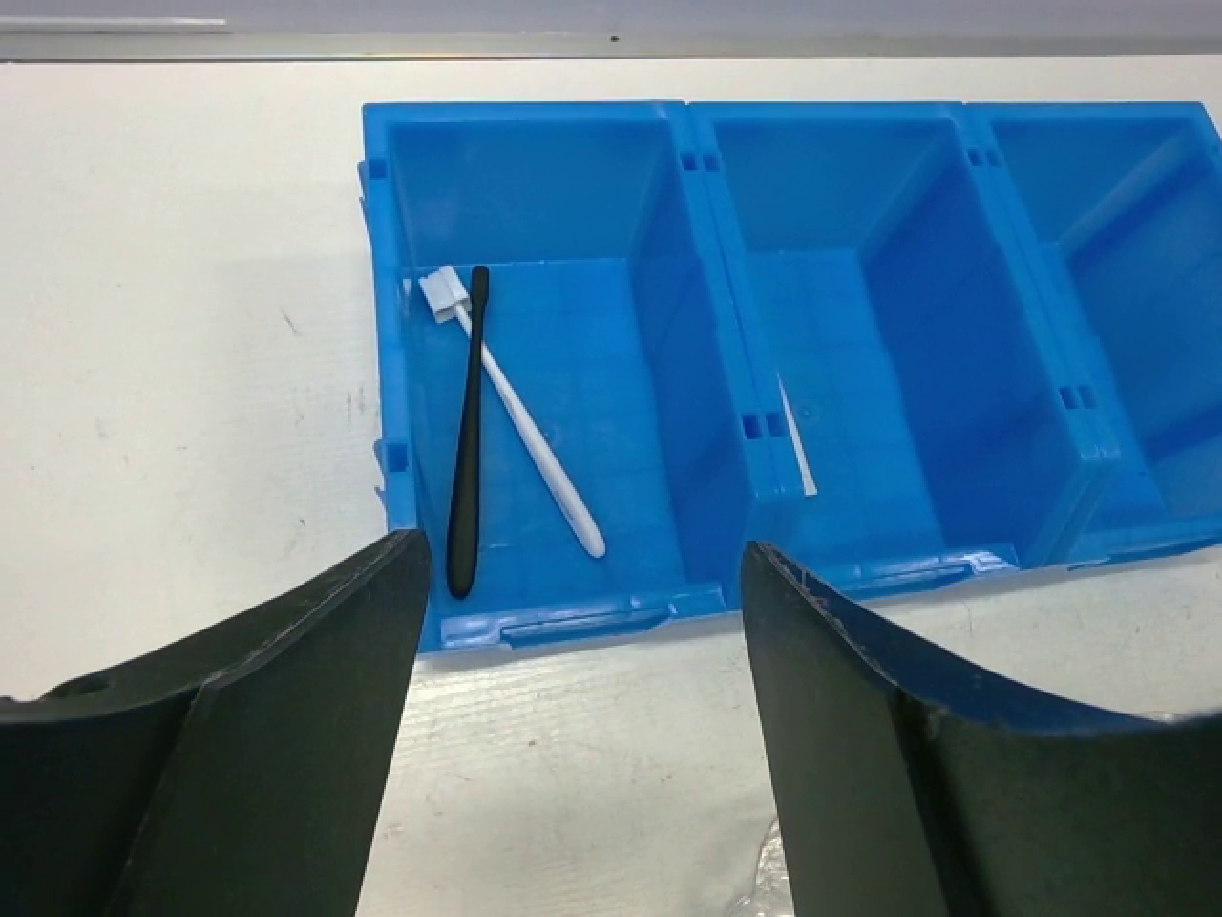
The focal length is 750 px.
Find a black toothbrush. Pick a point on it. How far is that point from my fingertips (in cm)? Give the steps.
Where the fingertips would meet: at (581, 553), depth ≈ 14.9 cm
Black toothbrush: at (464, 501), depth ≈ 37.5 cm
Forward = object depth - fingertip depth = 37.5 - 14.9 = 22.6 cm
Right of the fingertips ≈ -6.6 cm
Down from the fingertips ≈ 0.0 cm
Total distance = √(forward² + right² + down²) = √(22.6² + (-6.6)² + 0.0²) = 23.5 cm
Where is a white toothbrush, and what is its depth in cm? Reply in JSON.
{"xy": [443, 291], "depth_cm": 41.1}
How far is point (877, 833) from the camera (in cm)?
7.4
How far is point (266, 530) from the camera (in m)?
0.372
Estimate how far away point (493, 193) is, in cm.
38.2
